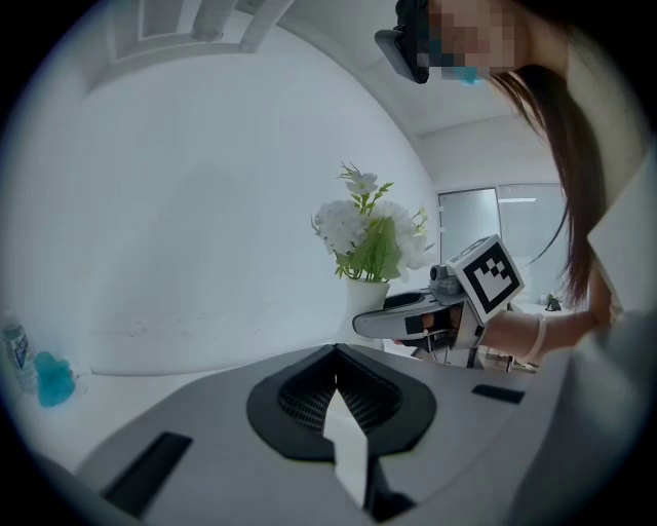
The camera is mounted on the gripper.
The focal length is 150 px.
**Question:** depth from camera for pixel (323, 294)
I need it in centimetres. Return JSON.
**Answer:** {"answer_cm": 56.4}

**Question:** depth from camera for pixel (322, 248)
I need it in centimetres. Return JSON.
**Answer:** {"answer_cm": 54.5}

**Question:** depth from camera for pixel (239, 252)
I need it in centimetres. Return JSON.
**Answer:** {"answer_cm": 36.9}

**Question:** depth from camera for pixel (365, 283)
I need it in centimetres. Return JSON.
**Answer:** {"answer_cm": 17.3}

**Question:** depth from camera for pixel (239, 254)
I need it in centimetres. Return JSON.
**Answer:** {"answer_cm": 36.9}

